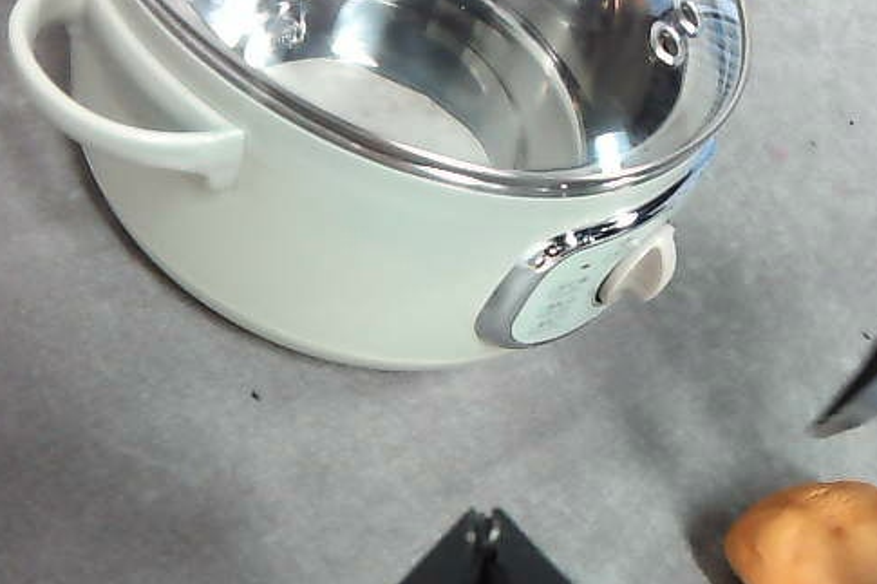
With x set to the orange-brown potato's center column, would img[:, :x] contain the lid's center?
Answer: yes
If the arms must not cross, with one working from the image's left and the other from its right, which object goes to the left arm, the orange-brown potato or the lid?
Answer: the lid
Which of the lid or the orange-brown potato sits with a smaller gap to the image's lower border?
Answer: the orange-brown potato
